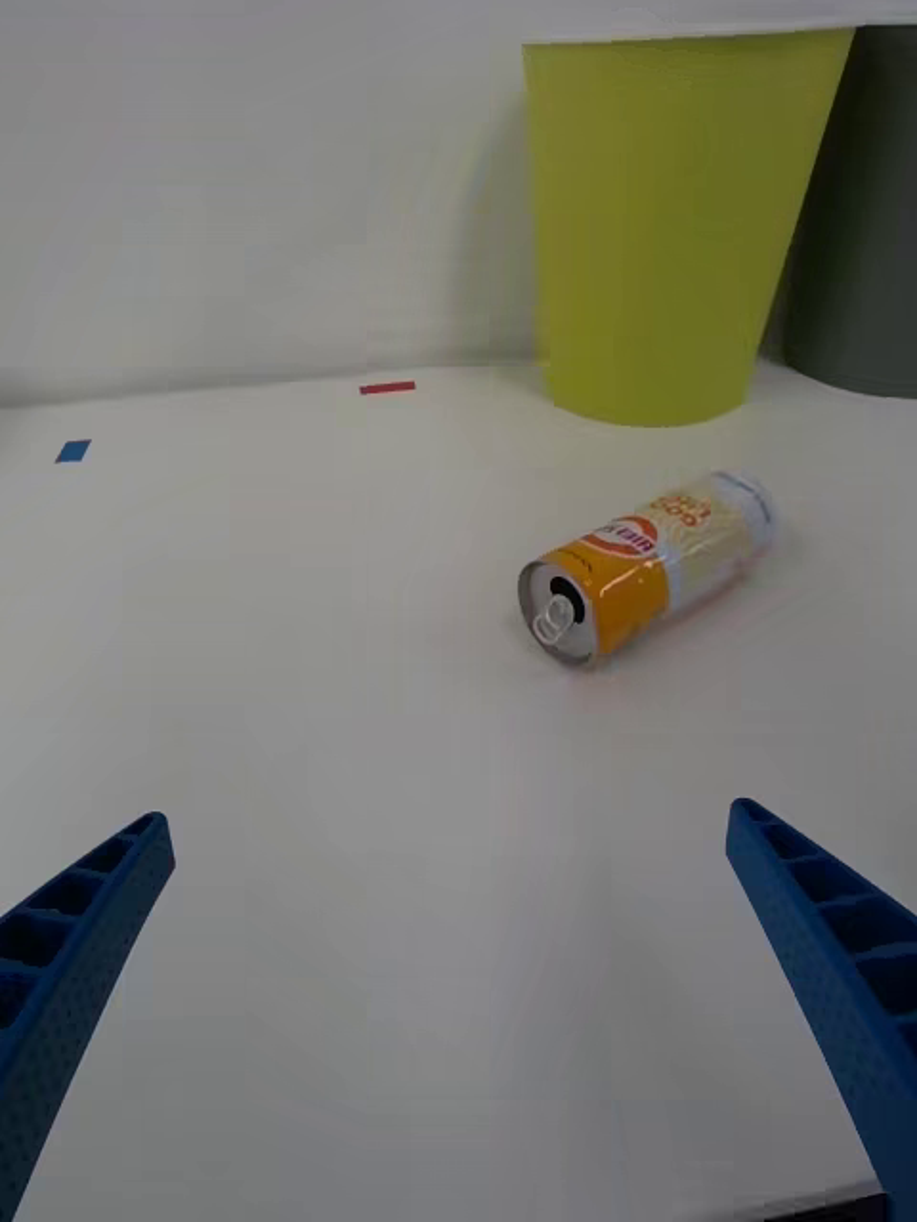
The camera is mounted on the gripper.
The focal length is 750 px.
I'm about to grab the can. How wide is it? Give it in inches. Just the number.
2.1

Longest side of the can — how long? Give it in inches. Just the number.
5.4

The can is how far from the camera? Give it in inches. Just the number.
13.0

